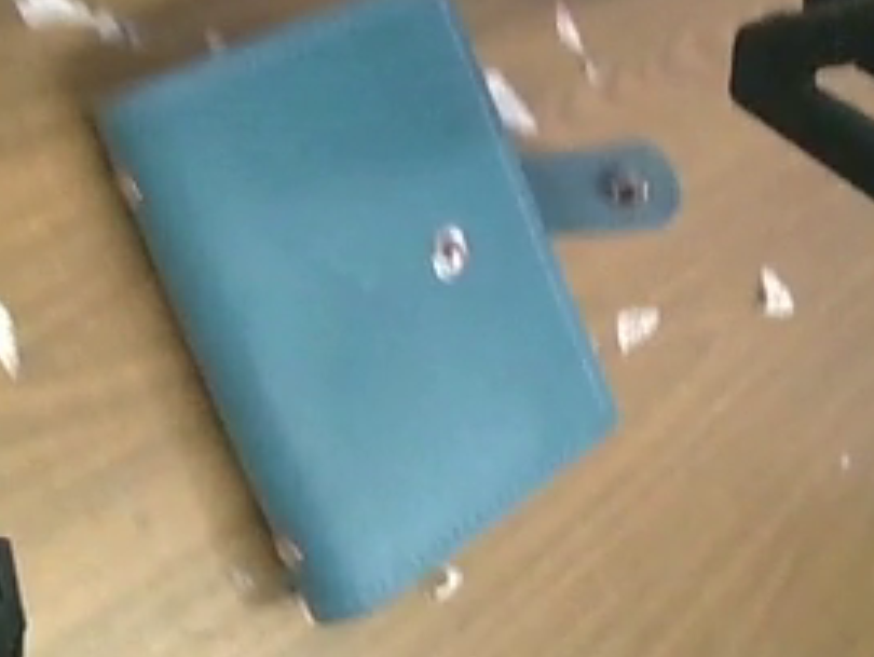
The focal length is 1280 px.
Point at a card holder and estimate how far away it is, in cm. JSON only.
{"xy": [331, 192], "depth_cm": 23.7}
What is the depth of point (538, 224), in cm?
26.6
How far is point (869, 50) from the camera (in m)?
0.208
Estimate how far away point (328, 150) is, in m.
0.237
